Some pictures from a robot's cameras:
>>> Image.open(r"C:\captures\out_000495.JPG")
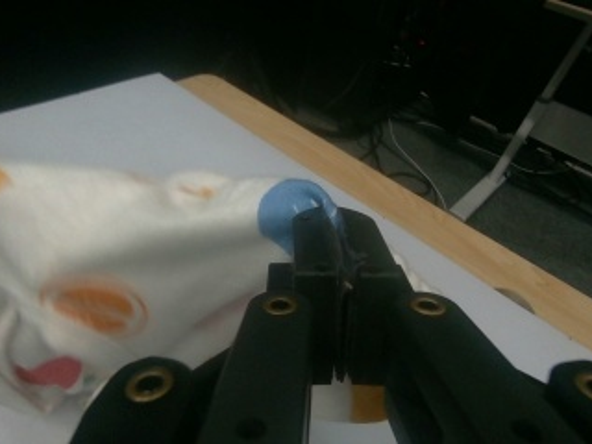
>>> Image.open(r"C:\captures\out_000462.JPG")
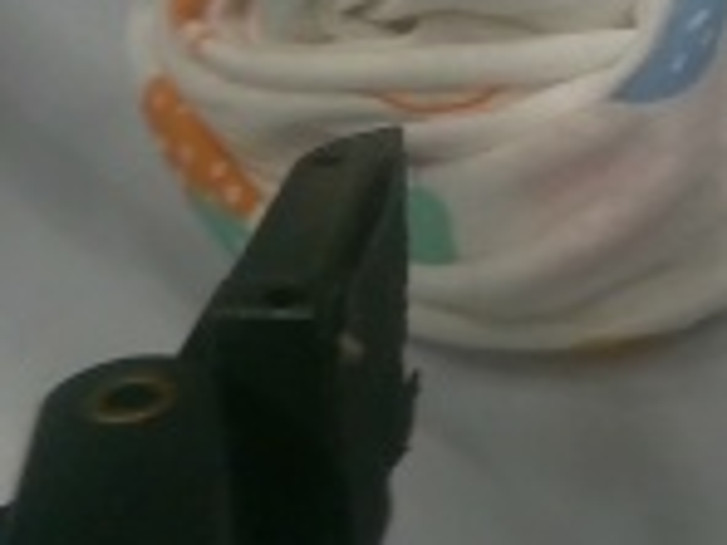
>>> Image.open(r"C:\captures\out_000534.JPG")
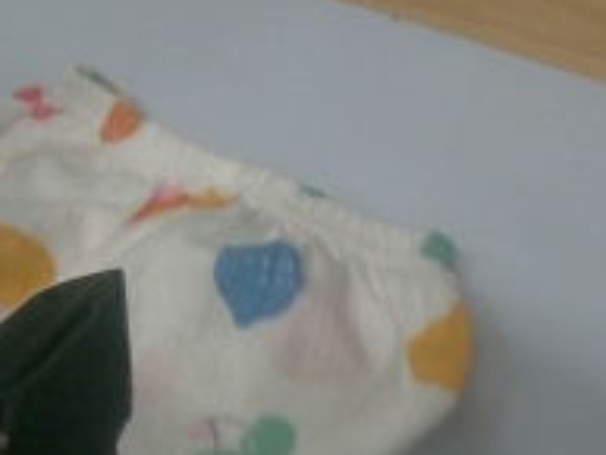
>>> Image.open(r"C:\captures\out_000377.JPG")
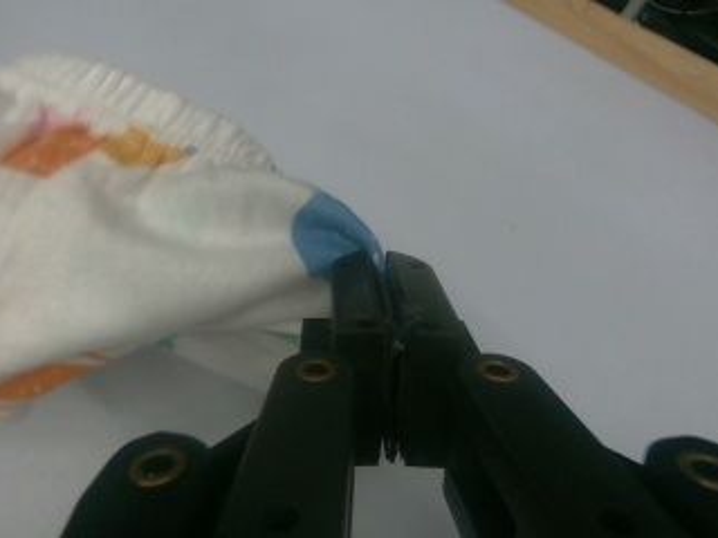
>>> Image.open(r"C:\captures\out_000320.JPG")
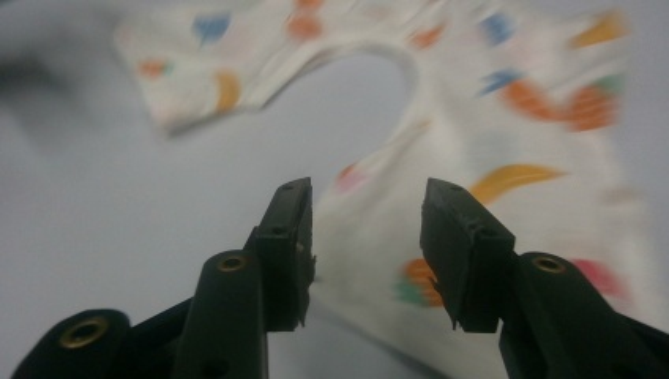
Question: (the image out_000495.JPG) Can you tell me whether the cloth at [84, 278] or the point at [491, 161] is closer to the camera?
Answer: the cloth at [84, 278]

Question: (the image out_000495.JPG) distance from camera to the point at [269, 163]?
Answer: about 47.5 centimetres

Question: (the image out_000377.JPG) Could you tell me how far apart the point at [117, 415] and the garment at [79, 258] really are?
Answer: about 6.8 centimetres

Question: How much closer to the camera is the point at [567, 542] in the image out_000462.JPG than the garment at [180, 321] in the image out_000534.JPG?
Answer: 6.4 centimetres

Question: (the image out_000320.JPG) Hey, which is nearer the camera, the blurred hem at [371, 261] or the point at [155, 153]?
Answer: the blurred hem at [371, 261]

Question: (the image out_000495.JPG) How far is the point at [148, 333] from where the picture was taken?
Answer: about 13.7 centimetres

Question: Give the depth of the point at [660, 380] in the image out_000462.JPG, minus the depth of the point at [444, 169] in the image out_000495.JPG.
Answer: -158.5 centimetres

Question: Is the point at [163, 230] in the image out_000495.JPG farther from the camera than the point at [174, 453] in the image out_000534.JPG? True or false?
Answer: false

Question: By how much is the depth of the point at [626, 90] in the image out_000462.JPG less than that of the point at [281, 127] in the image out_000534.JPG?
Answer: 15.8 centimetres

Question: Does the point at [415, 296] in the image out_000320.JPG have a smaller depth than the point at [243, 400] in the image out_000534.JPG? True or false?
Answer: true

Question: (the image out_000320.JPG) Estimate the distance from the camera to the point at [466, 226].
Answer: about 7.6 centimetres

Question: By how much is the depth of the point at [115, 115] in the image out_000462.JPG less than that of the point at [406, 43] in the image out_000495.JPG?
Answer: 159.9 centimetres

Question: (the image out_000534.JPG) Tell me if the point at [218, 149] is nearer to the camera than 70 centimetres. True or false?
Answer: true

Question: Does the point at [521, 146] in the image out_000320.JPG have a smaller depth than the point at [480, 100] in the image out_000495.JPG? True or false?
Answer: true

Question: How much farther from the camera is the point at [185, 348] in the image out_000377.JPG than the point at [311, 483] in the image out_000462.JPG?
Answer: 7.0 centimetres

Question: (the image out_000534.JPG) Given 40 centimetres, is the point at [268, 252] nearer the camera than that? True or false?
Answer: true

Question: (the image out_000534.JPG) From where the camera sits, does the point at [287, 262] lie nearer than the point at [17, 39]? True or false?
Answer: true

